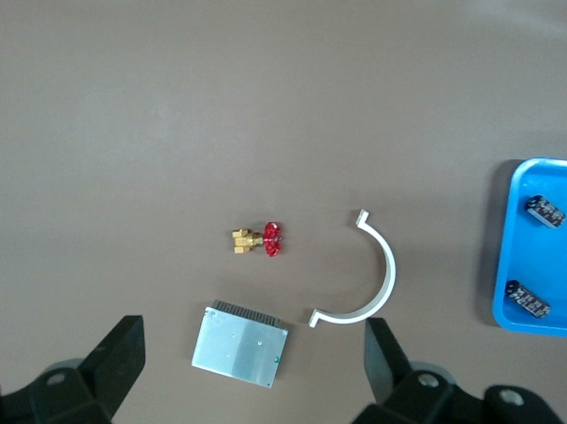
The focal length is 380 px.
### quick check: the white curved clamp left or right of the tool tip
It's right for the white curved clamp.

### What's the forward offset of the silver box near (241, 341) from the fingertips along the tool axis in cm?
39.0cm or so.

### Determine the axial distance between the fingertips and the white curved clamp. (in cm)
About 40.3cm.

